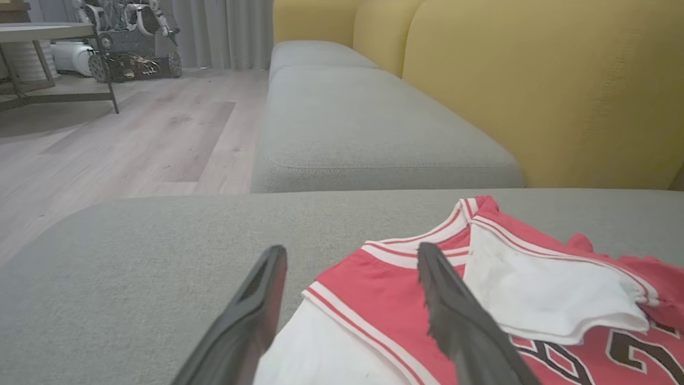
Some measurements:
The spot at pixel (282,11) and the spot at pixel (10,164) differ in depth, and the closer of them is the spot at pixel (10,164).
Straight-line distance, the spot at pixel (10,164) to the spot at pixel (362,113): 149.6 centimetres.
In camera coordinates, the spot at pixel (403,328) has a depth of 22.7 centimetres.
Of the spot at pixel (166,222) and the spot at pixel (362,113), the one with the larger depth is the spot at pixel (362,113).
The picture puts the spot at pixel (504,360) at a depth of 6.1 centimetres.
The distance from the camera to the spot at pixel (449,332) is 7.7 centimetres.
